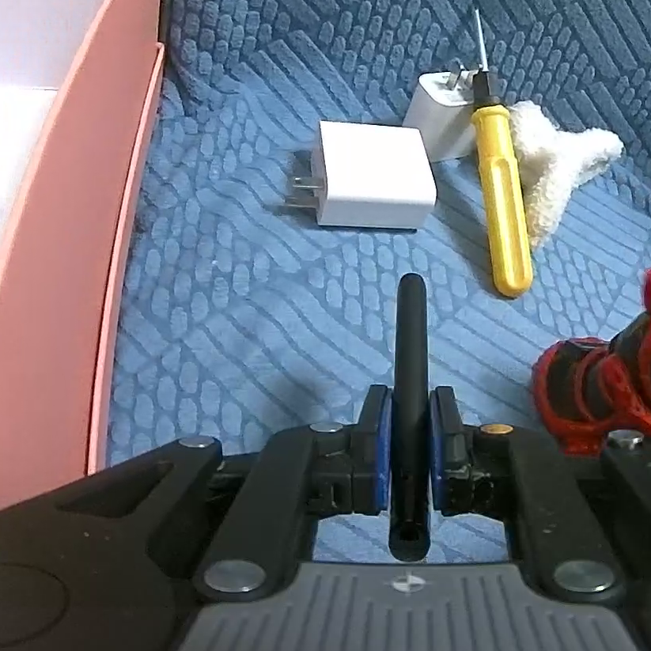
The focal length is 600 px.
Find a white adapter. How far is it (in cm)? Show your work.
Location: (371, 174)
Endpoints: (364, 227), (369, 124)
Span in pixels = √((369 - 364)² + (227 - 124)²) = 103 px
True span ≈ 5.3 cm
Distance from the camera = focal length · true span / span in pixels = 600 · 5.3 / 103 = 30.9 cm
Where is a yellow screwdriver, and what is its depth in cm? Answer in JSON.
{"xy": [498, 167], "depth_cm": 29.6}
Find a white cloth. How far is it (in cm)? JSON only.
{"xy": [555, 160], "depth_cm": 31.6}
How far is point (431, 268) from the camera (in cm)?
29.4
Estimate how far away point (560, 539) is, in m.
0.067
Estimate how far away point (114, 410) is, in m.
0.205
